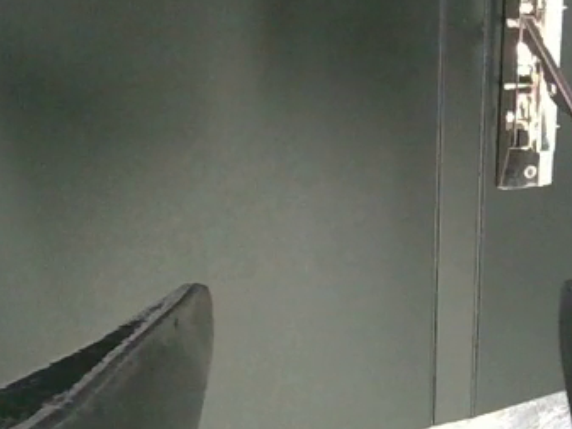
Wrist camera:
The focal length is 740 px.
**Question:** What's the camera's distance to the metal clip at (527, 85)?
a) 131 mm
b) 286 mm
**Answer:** b

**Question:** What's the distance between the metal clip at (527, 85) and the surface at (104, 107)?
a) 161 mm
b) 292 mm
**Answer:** a

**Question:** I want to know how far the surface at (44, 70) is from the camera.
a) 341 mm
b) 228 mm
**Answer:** b

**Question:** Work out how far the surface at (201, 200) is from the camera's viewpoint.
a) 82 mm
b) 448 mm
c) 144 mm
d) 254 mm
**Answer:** d

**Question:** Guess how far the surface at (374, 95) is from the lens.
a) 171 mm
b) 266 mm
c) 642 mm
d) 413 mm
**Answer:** b

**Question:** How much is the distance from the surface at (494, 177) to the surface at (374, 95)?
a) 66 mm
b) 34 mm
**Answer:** a

